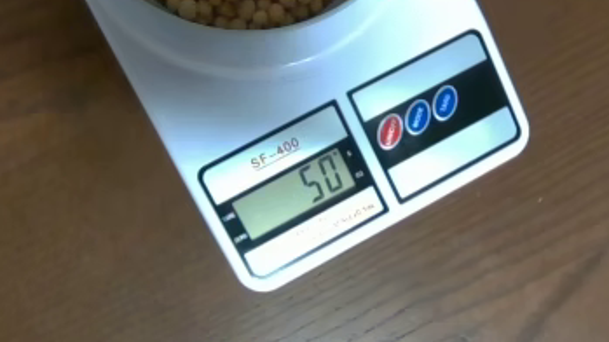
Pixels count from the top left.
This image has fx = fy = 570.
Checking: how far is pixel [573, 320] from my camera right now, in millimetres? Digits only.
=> 275
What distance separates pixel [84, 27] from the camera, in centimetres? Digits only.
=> 26.1
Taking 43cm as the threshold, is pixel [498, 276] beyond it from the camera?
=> no
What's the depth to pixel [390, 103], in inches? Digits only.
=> 9.9
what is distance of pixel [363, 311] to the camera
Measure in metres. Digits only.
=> 0.265
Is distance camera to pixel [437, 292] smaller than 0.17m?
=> no
